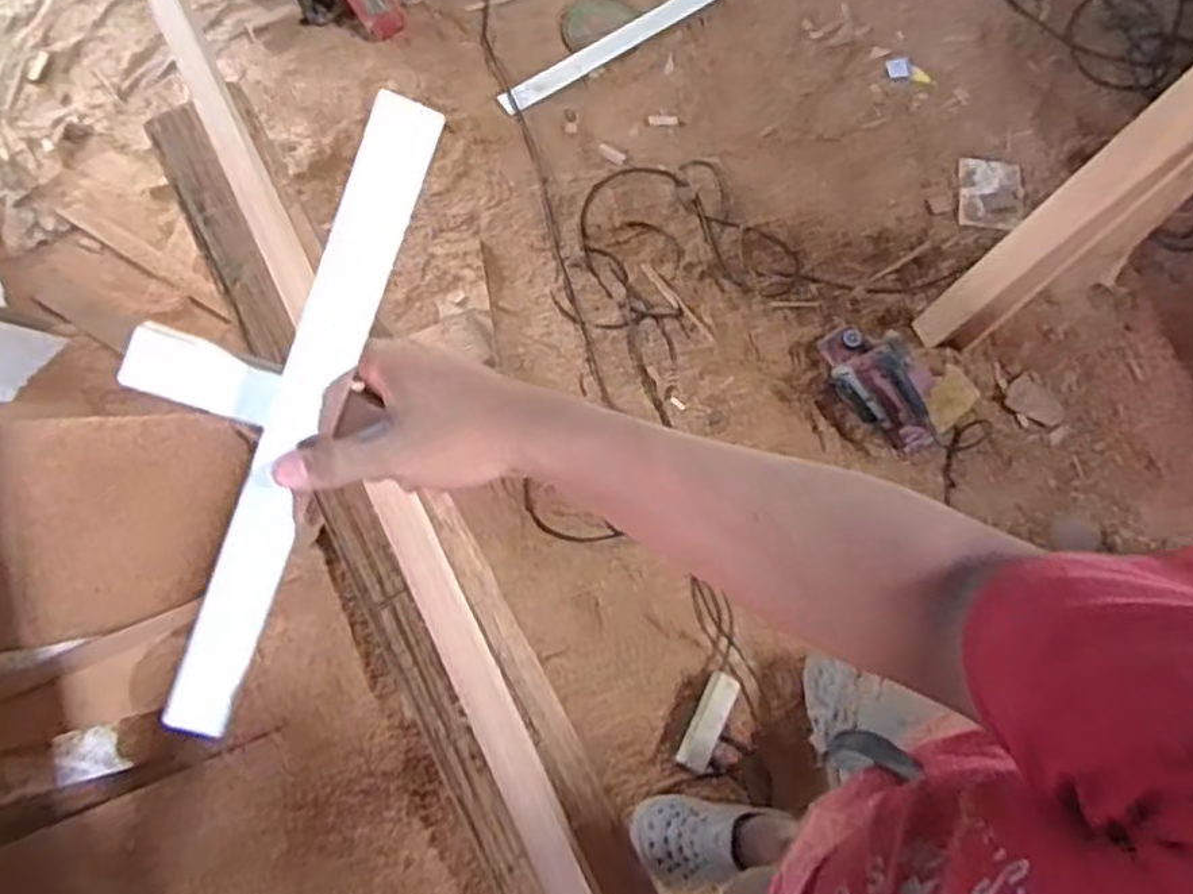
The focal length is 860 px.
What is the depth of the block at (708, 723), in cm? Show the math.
Edges: (728, 674), (688, 771)
Physical span ≈ 17.6 cm
Span in the image = √((728 − 688)² + (771 − 674)²) = 105 px
Distance = focal length × physical span / span in the image = 860 × 17.6 / 105 = 144.2 cm
